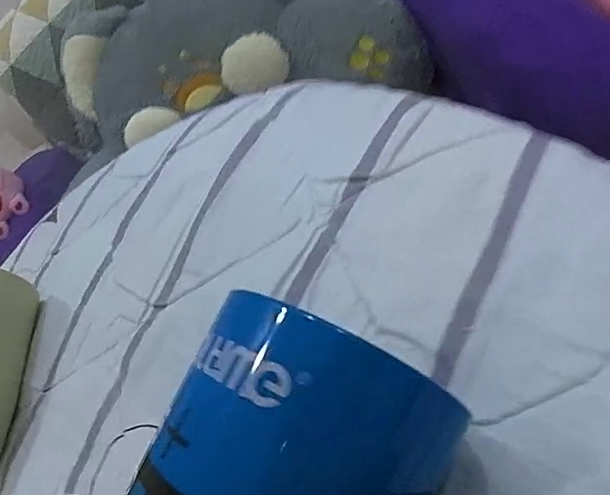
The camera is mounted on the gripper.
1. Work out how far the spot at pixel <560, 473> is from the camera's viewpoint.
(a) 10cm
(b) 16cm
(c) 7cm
(a)
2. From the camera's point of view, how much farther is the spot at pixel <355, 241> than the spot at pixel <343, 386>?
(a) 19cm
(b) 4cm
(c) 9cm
(c)
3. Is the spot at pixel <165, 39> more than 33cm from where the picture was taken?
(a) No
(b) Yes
(b)
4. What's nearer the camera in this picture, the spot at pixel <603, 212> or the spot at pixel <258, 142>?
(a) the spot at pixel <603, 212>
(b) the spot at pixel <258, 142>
(a)
